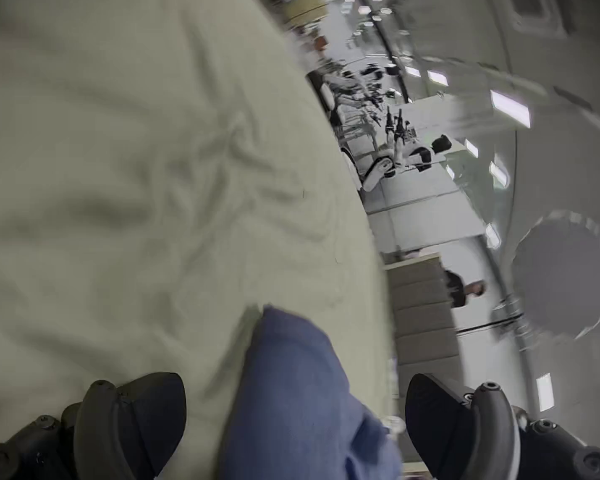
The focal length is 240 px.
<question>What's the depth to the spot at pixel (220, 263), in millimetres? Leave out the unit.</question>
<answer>139</answer>
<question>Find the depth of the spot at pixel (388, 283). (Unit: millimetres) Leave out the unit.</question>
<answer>1365</answer>
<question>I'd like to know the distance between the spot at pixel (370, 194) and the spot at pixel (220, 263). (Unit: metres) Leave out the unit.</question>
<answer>4.322</answer>
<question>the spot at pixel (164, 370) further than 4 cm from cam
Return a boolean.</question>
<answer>true</answer>
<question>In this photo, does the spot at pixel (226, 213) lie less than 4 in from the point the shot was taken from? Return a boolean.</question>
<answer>false</answer>
